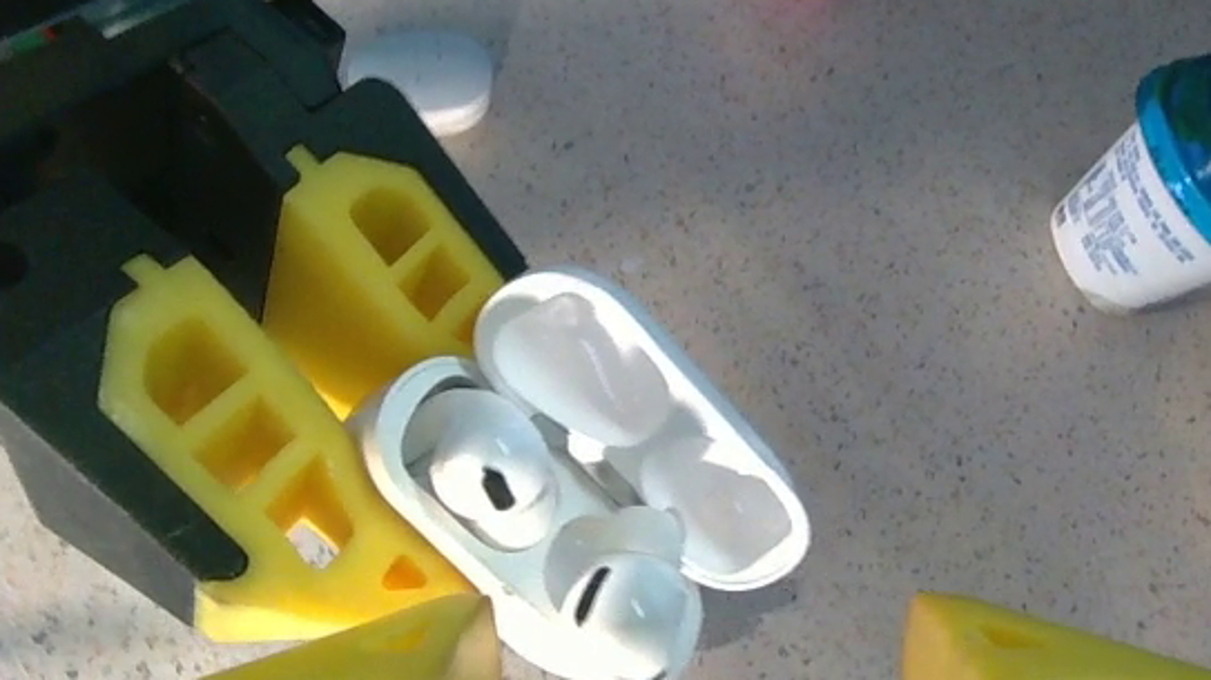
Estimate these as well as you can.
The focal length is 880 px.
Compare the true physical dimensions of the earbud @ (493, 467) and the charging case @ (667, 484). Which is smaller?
earbud
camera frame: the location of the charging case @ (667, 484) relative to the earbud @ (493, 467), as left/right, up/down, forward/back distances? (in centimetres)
2 to the right, 1 down, 1 forward
